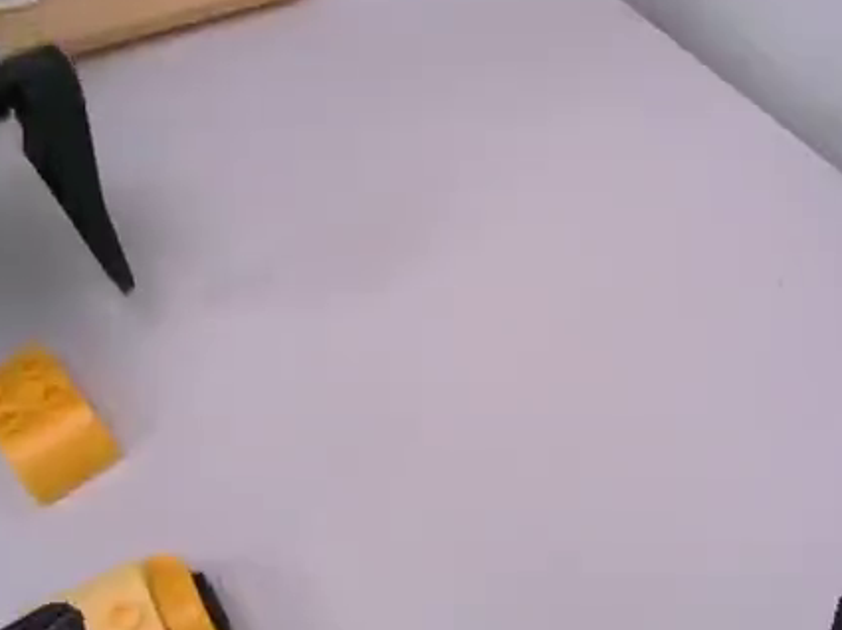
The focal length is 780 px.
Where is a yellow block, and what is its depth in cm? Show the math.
Location: (28, 405)
Edges: (3, 364), (82, 480)
Apparent span = √((82 - 3)² + (480 - 364)²) = 140 px
Actual span ≈ 5.4 cm
Depth = focal length × actual span / apparent span = 780 × 5.4 / 140 = 30.1 cm
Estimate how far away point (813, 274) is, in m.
0.364
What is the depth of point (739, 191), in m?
0.393
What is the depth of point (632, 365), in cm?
32.8
